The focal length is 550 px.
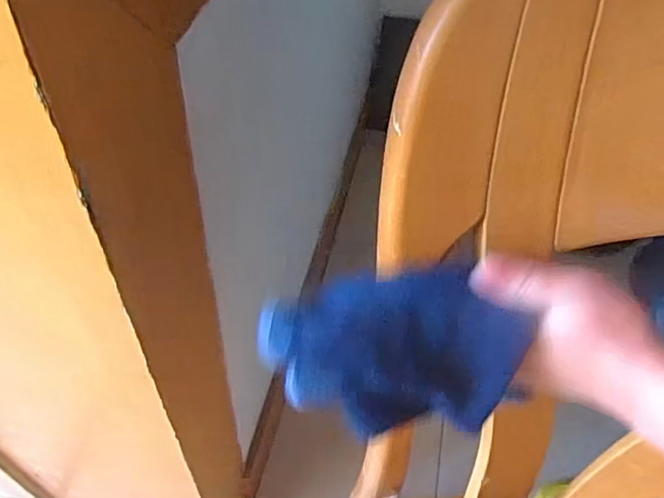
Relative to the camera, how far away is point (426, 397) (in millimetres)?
300

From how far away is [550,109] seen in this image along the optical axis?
10.26 inches

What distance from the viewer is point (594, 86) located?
25.4cm

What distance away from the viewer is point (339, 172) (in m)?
1.48

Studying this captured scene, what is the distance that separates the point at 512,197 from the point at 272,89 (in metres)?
1.25

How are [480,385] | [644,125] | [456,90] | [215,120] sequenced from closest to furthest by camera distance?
[456,90] → [644,125] → [480,385] → [215,120]

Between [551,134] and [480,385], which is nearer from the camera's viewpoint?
[551,134]

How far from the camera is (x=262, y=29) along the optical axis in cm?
132.3

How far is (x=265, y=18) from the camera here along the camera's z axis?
129.0 centimetres

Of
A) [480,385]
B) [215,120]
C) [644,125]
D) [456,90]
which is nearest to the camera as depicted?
[456,90]

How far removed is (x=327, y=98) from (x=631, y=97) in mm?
1270

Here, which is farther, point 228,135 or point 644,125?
point 228,135

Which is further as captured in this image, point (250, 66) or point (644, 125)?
point (250, 66)

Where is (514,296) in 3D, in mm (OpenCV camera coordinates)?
(96, 25, 289)

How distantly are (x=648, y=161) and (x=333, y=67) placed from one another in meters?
1.24

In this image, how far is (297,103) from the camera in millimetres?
1453

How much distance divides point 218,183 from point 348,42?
50.1 centimetres

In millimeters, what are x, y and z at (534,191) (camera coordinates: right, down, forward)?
(104, -30, 281)

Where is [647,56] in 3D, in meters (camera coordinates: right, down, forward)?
(0.142, -0.087, 0.247)

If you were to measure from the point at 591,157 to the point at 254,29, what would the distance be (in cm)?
119.0

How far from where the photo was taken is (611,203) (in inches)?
11.70

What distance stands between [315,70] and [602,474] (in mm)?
1170

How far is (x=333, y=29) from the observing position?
1369 mm
